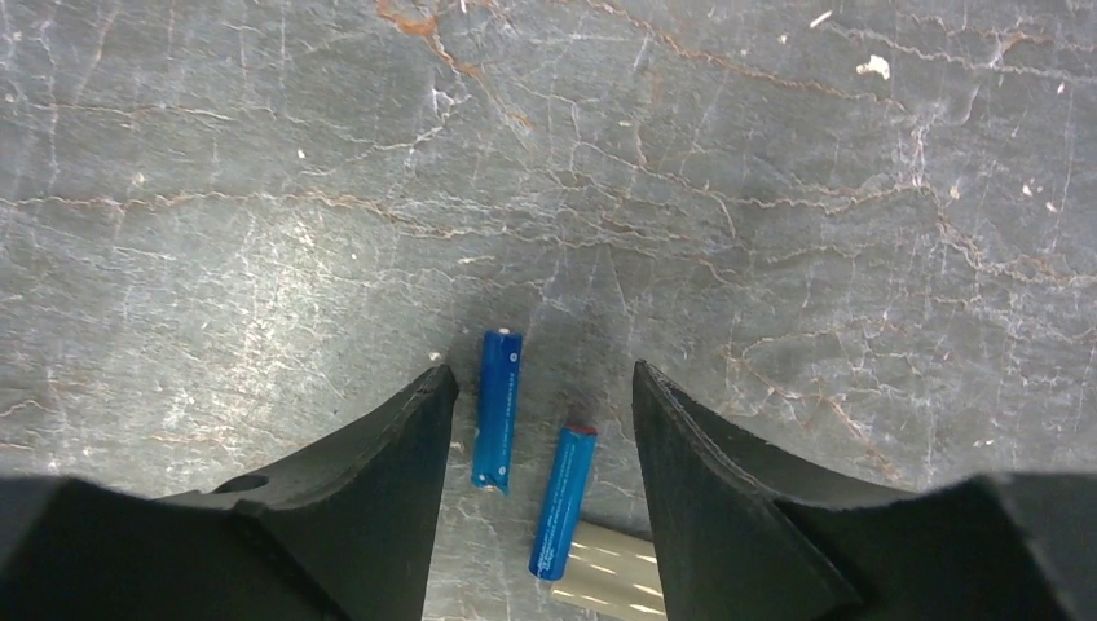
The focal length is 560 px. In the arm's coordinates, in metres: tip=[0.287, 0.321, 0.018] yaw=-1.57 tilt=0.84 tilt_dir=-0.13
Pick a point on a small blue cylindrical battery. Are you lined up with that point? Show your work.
Small blue cylindrical battery: at (577, 436)
Going straight down, the gripper lands at: (536, 371)
Gap right in the image ≈ 0.010 m
Gap up in the image ≈ -0.017 m
Image right, in the arm's axes = (cos(yaw), sin(yaw)) = (cos(-1.57), sin(-1.57)) = (0.001, -1.000)
Image up, in the arm's axes = (-sin(yaw), cos(yaw)) = (1.000, 0.001)
Move = gap right * image right + gap up * image up = 0.010 * (0.001, -1.000) + (-0.017) * (1.000, 0.001) = (-0.017, -0.010) m
New position = tip + move = (0.287, 0.321) + (-0.017, -0.010) = (0.270, 0.311) m
Length of the move = sqrt((-0.017)^2 + (-0.010)^2) = 0.01972 m
Lined up (within 0.02 m)? 0.01972 < 0.02, so yes
